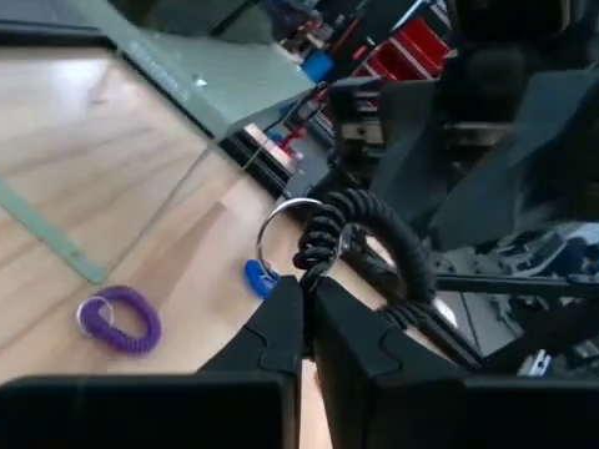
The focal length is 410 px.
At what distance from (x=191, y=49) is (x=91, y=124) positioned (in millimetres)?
199

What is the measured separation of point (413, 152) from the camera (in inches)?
6.76

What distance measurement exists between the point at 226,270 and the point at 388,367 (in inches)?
13.07

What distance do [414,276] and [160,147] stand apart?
386mm

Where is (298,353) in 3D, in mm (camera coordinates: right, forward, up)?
(0, 66, -21)

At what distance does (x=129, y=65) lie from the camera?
0.530m

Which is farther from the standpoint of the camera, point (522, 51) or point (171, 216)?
point (171, 216)

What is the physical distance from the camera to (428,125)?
18.3 centimetres

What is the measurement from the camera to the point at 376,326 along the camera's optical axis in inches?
2.99

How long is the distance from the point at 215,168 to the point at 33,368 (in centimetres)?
33.7

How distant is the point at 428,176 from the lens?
0.187 m

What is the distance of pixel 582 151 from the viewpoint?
151 millimetres

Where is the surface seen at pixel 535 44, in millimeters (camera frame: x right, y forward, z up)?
(101, 179, 77)

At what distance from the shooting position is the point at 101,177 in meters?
0.342

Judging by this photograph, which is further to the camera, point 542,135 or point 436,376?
point 542,135

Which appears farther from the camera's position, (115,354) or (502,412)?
(115,354)

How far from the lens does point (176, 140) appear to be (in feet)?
1.586
